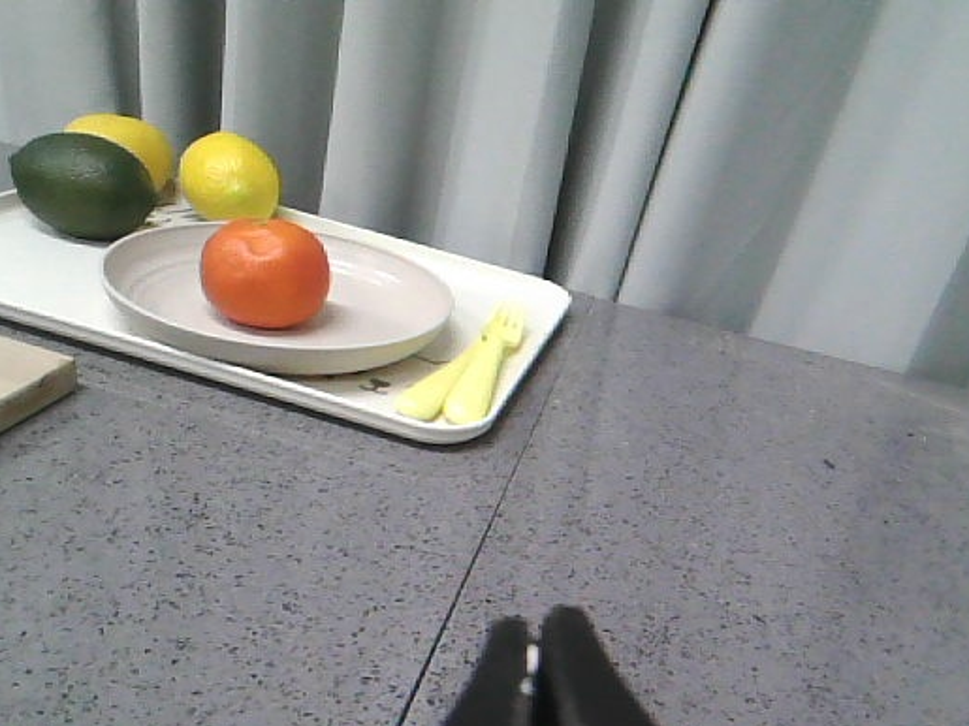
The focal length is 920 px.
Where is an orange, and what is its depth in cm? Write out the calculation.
Location: (264, 268)
Endpoints: (200, 273), (330, 273)
Span in pixels = 330 − 200 = 130 px
Actual span ≈ 6.9 cm
Distance from the camera = focal length × actual span ÷ span in pixels = 920 × 6.9 ÷ 130 = 48.8 cm
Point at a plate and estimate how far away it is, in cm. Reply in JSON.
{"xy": [384, 309], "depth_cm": 58.5}
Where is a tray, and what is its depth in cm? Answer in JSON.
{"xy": [4, 268], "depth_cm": 54.9}
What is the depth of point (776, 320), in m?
0.713
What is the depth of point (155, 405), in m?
0.444
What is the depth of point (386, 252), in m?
0.621
